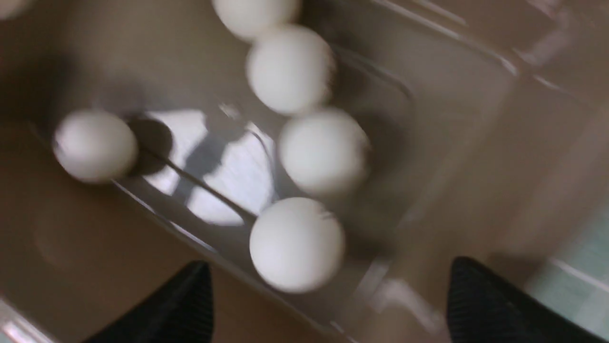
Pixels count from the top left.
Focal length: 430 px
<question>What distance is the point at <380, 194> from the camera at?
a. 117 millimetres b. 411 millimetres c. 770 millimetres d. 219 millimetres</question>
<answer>d.</answer>
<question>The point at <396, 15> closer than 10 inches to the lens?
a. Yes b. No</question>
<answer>a.</answer>
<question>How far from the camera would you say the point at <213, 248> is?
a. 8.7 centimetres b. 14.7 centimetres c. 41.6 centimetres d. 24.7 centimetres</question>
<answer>d.</answer>
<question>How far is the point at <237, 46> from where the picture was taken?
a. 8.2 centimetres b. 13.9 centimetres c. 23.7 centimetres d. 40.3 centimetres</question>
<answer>c.</answer>
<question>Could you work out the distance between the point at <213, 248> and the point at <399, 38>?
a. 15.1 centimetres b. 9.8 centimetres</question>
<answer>a.</answer>
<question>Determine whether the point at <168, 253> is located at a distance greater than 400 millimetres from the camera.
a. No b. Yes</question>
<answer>a.</answer>
